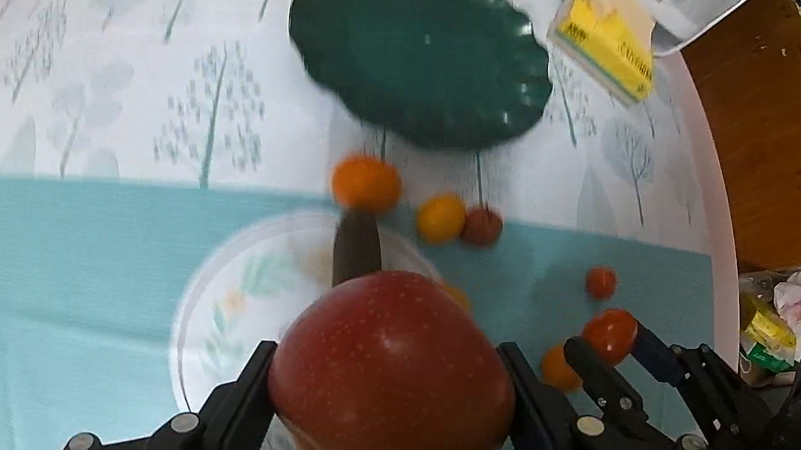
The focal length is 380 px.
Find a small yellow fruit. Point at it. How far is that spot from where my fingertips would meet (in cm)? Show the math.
Where the fingertips would meet: pixel (381, 351), depth ≈ 13.1 cm
Small yellow fruit: pixel (441, 216), depth ≈ 25.2 cm
Forward = object depth - fingertip depth = 25.2 - 13.1 = 12.1 cm
Right of the fingertips ≈ 4.0 cm
Down from the fingertips ≈ -5.8 cm
Distance = √(forward² + right² + down²) = √(12.1² + 4.0² + (-5.8)²) = 14.0 cm
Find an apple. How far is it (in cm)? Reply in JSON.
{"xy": [393, 398], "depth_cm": 7.0}
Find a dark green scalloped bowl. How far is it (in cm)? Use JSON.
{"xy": [424, 48], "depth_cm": 30.4}
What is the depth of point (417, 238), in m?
0.273
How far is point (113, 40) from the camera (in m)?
0.238
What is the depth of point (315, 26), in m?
0.269
